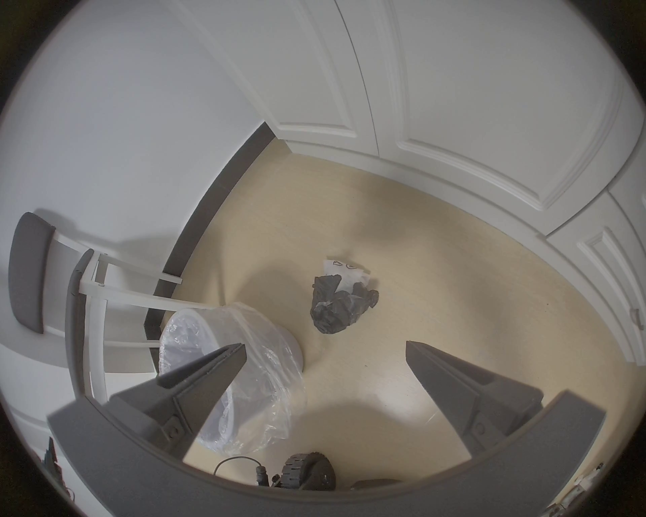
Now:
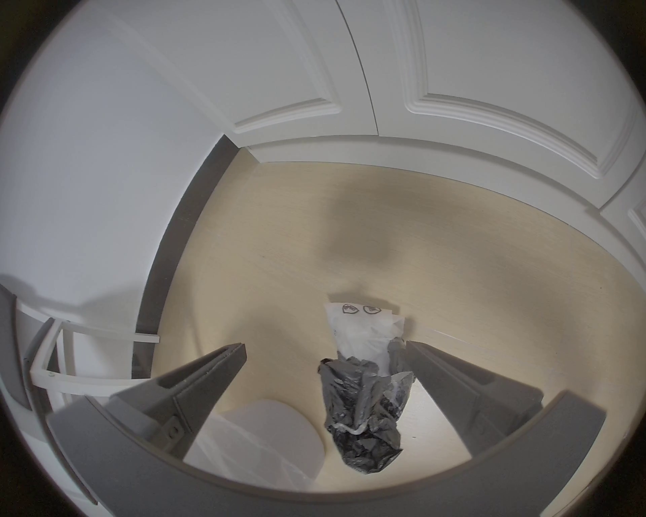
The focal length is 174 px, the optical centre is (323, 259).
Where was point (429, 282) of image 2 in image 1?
[393, 259]
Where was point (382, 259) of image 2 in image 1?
[366, 239]
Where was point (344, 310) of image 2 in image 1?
[334, 263]
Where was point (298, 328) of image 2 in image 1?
[303, 275]
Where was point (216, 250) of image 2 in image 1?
[248, 215]
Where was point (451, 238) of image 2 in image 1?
[415, 234]
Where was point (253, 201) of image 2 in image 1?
[284, 183]
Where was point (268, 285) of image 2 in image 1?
[287, 245]
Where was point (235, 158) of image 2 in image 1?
[271, 142]
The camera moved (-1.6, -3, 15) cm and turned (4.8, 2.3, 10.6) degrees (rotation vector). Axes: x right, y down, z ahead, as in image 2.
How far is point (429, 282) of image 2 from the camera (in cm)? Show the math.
In image 1: (393, 259)
Lens distortion: too large to triangulate
Depth by eye ~ 23.3 cm
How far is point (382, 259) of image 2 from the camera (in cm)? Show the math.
In image 1: (366, 239)
Lens distortion: small
Corrected for the turn = (366, 239) rotated by (-4.8, -2.3, -10.6) degrees = (355, 247)
Shift in x = 355 - 382 = -27 px
Pixels from centre = 355 - 323 = 32 px
Depth = (focal length * move right - pixels from centre * move ahead) / shift = (174 * (-1.6) - 32 * 15) / (-27) = (-278.4 - 480) / (-27) = -758.4 / (-27) = 28.1 cm
